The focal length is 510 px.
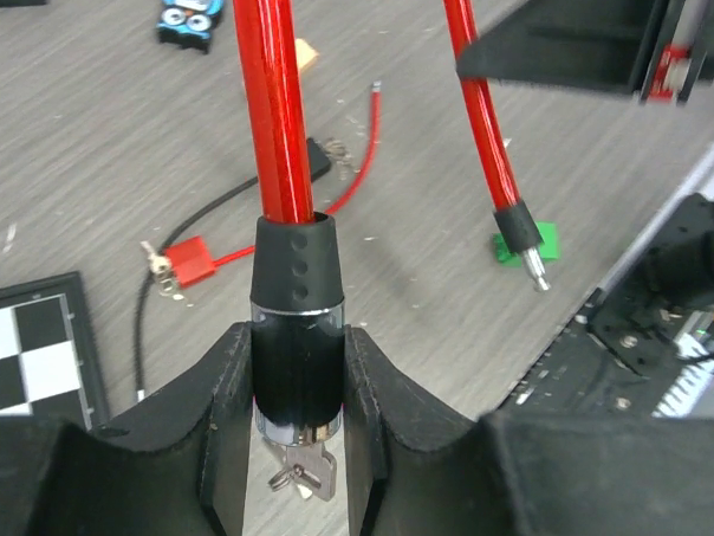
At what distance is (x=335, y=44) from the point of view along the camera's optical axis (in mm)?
501

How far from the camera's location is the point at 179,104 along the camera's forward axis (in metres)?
0.44

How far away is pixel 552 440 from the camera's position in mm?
35

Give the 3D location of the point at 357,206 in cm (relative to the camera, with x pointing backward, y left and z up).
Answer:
(-46.0, 0.1, 5.5)

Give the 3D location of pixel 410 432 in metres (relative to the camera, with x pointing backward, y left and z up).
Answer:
(-0.073, -0.007, -0.023)

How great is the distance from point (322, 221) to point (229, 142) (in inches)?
13.85

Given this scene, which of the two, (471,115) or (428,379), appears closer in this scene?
(471,115)

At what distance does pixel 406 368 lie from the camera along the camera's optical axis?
431 millimetres

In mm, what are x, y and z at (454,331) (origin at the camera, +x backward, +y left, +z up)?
(-451, -82, -55)

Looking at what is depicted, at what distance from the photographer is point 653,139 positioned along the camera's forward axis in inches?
22.30

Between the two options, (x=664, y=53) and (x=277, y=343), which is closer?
(x=277, y=343)

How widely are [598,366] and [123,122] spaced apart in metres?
0.47

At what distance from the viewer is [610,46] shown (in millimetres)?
224

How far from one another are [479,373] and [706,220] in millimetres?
287

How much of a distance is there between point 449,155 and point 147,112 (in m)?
0.28

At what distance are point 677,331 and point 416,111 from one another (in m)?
0.32

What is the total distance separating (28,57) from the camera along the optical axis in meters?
0.42

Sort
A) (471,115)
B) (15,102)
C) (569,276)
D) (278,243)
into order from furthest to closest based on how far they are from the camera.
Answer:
(569,276)
(15,102)
(471,115)
(278,243)

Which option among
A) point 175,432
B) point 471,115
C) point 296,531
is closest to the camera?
point 175,432

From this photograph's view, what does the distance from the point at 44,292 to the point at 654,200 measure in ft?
1.86

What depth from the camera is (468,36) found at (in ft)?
0.84

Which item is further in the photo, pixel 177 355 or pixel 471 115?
pixel 177 355

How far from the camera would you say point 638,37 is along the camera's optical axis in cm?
21.6
